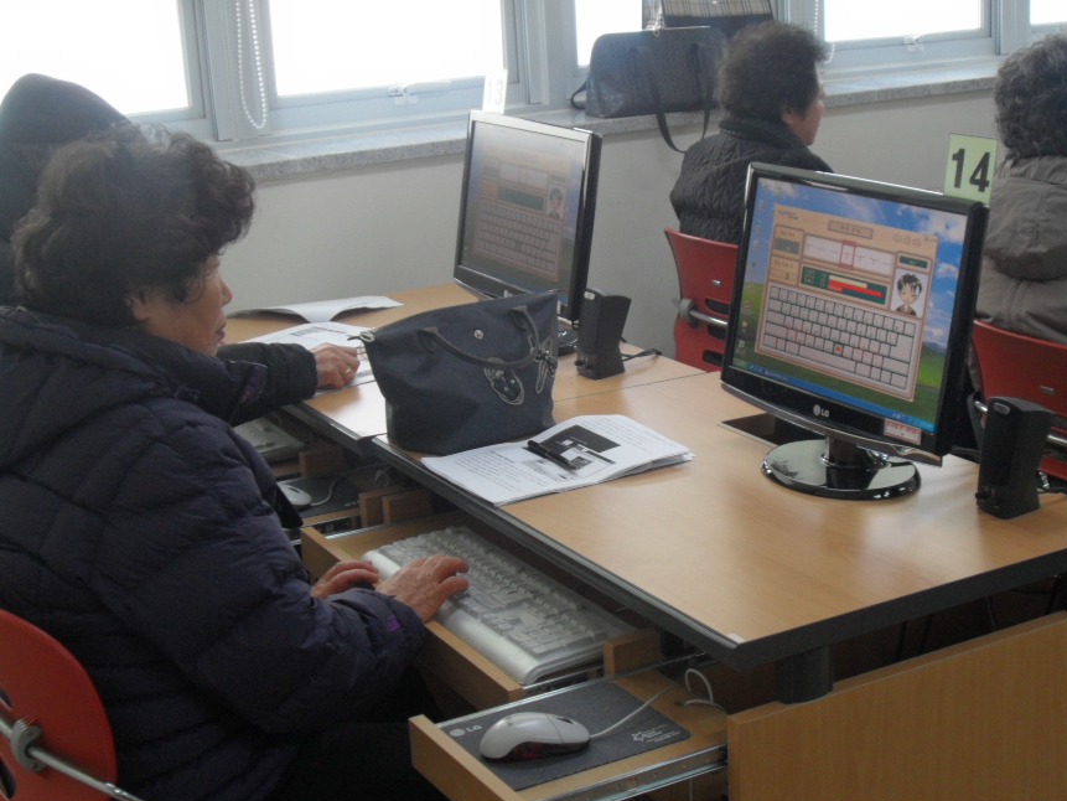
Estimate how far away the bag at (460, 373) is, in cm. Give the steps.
Opposite edges: (369, 360), (557, 360)
True span ≈ 25.9 cm
Apparent span = 557 - 369 = 188 px
Focal length ≈ 1830 px
Depth = focal length × true span / apparent span = 1830 × 25.9 / 188 = 252.1 cm
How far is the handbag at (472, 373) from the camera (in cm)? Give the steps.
Opposite edges: (368, 360), (557, 360)
True span ≈ 26.0 cm
Apparent span = 557 - 368 = 189 px
Depth = focal length × true span / apparent span = 1830 × 26.0 / 189 = 251.7 cm
